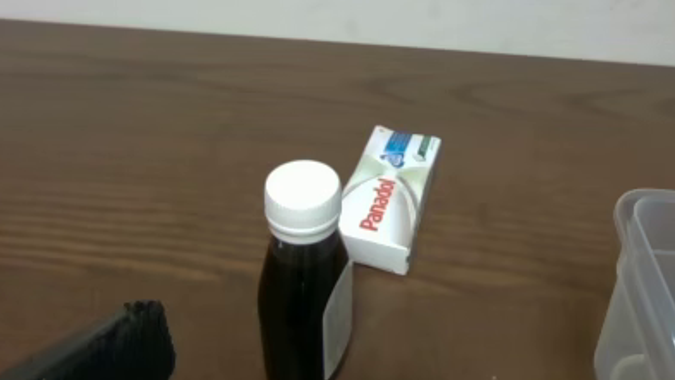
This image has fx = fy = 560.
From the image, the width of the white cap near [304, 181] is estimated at 2.9 cm.
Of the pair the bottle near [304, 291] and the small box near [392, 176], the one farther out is the small box.
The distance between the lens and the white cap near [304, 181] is 22.1 cm.
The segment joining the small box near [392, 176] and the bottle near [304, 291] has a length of 15.0 cm.
